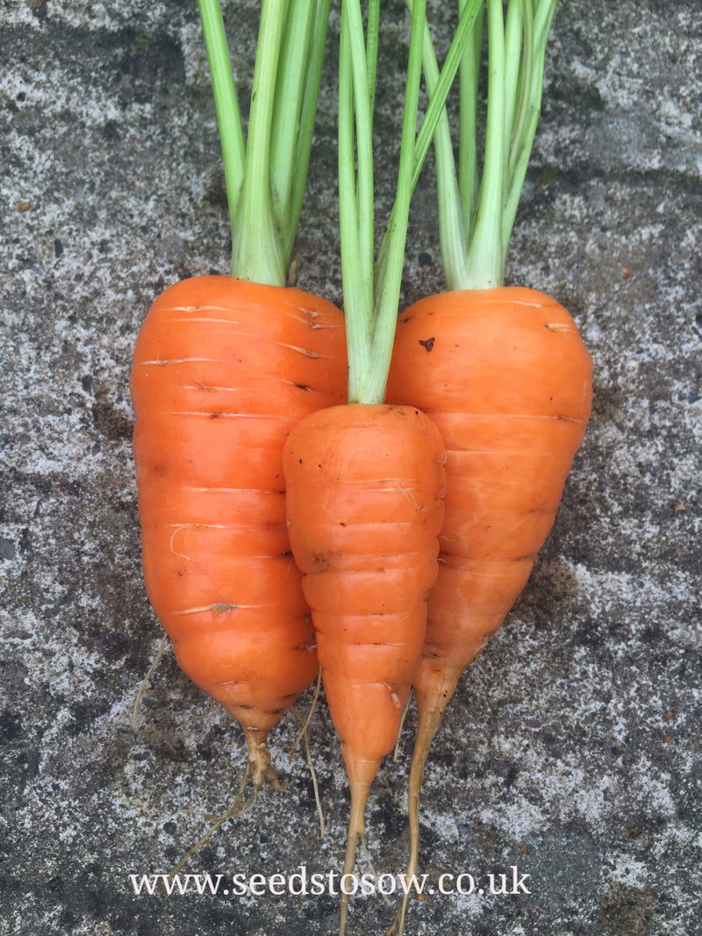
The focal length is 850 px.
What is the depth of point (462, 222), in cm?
30.6
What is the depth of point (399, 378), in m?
0.288
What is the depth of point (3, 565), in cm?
33.0
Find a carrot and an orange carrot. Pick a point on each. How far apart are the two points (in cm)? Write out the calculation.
Carrot: pixel (366, 569), depth ~ 26.5 cm
Orange carrot: pixel (228, 482), depth ~ 27.7 cm
Offset in the image plane ~ 5.2 cm
Depth offset = 27.7 - 26.5 = 1.2 cm
Total distance = sqrt(offset in the image plane**2 + depth offset**2) = sqrt(5.2**2 + 1.2**2) = 5.3 cm
